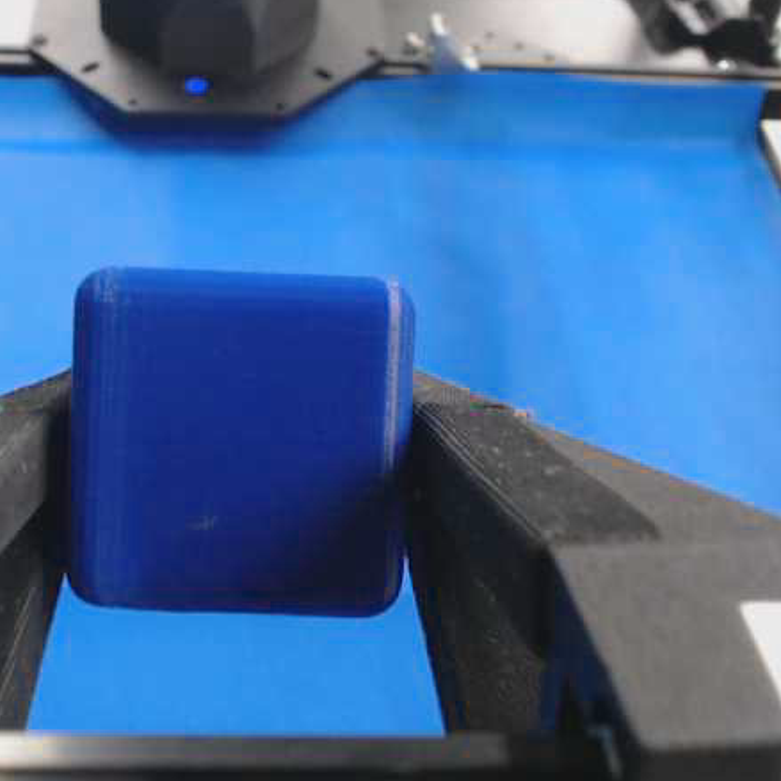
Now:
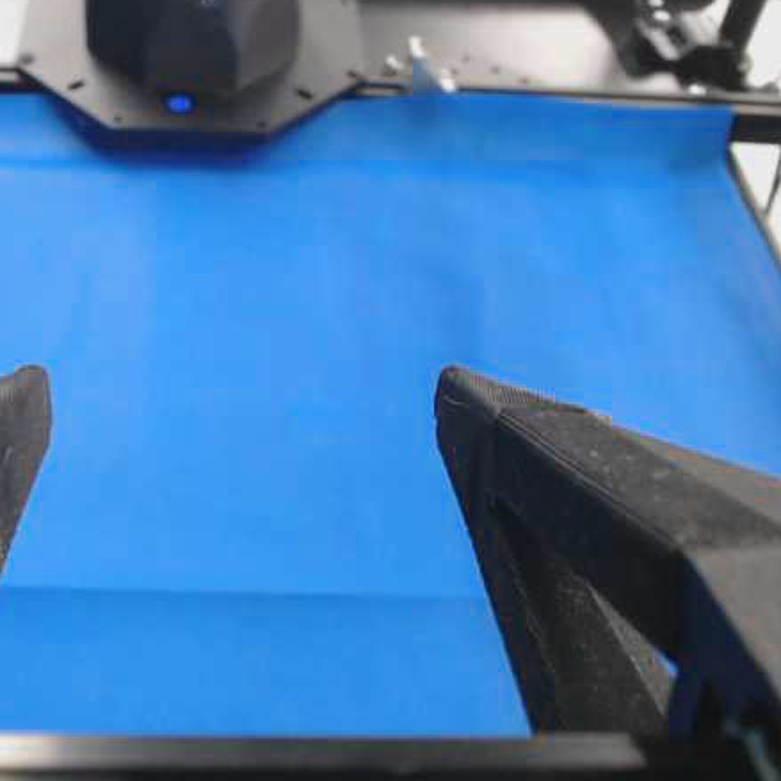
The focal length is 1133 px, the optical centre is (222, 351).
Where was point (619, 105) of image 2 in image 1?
[646, 82]
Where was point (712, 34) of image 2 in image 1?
[742, 7]
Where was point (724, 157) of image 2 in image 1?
[756, 136]
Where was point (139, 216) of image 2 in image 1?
[154, 202]
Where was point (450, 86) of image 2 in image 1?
[473, 64]
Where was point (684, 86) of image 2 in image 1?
[712, 61]
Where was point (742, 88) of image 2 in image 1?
[772, 63]
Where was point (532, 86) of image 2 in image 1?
[557, 63]
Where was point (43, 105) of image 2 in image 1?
[57, 90]
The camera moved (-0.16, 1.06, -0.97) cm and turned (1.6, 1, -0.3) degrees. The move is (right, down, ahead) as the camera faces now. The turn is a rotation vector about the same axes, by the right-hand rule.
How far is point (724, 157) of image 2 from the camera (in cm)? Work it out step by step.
Same point in image 1: (756, 136)
Lens distortion: small
With the camera's turn undone = (756, 136) rotated by (-1.6, -1, 0.3) degrees = (731, 173)
Parallax in y = 173 - 157 = 16 px
Pixels from centre = 173 - 351 = -178 px
Depth = (focal length * move down - pixels from centre * move ahead) / parallax = (1133 * 1.06 - (-178) * (-0.97)) / 16 = (1200.98 - 172.66) / 16 = 1028.32 / 16 = 64.3 cm
